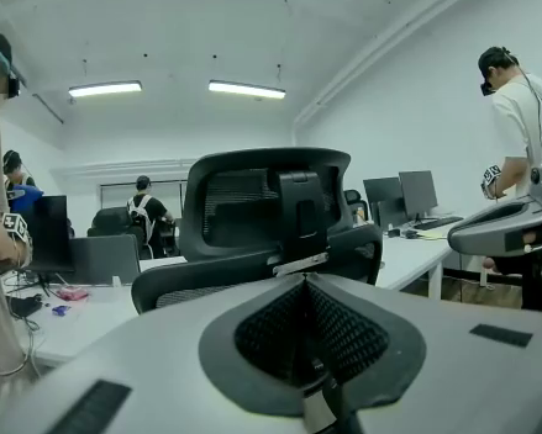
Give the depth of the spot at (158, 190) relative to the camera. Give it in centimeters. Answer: About 372.3 centimeters.
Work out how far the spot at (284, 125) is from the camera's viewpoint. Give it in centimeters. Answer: That's 398.5 centimeters.
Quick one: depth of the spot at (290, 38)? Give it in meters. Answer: 1.907 meters.
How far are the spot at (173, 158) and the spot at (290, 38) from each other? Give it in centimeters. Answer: My estimate is 299.0 centimeters.
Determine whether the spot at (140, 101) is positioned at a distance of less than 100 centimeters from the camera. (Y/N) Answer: N.
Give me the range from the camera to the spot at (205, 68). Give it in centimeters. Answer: Approximately 249.2 centimeters.
